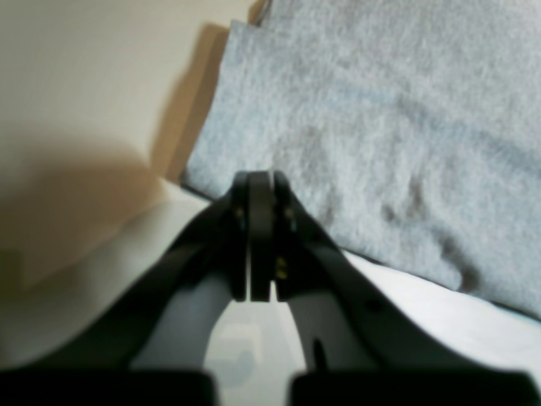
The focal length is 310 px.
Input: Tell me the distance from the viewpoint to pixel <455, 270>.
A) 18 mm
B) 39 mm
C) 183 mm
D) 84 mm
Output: C
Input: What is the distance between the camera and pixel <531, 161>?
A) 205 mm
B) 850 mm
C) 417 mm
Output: A
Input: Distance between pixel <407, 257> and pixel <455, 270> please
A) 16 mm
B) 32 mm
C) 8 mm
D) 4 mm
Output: B
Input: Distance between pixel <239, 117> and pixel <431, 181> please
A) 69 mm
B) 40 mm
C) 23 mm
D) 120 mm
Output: D
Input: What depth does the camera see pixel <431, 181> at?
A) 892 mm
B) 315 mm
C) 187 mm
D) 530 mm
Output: C
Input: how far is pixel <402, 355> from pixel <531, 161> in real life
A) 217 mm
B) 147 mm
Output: A
